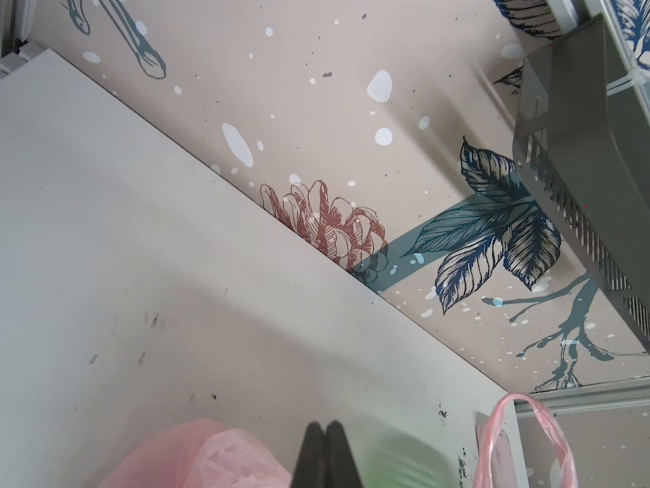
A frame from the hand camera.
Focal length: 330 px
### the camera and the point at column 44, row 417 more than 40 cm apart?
no

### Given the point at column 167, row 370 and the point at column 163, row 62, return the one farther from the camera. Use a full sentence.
Of the pair the point at column 167, row 370 and the point at column 163, row 62, the one farther out is the point at column 163, row 62.

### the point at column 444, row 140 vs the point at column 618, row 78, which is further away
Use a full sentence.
Seen from the camera, of the point at column 444, row 140 and the point at column 618, row 78 the further one is the point at column 444, row 140.

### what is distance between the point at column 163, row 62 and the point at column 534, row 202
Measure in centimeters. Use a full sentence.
The point at column 534, row 202 lies at a distance from the point at column 163, row 62 of about 51.6 cm.

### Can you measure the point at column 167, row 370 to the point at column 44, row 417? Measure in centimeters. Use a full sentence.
In the real scene, the point at column 167, row 370 and the point at column 44, row 417 are separated by 9.9 cm, point to point.

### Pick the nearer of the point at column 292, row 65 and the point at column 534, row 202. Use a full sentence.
Between the point at column 292, row 65 and the point at column 534, row 202, the lens is nearest to the point at column 292, row 65.

